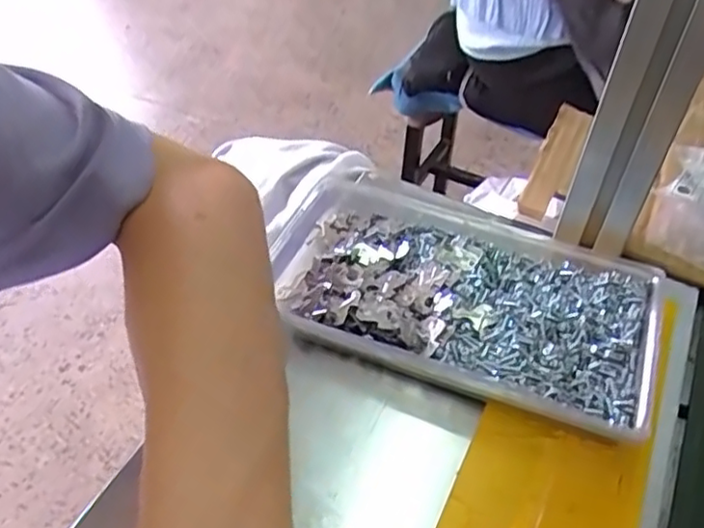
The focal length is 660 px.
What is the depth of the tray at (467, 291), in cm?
37.6
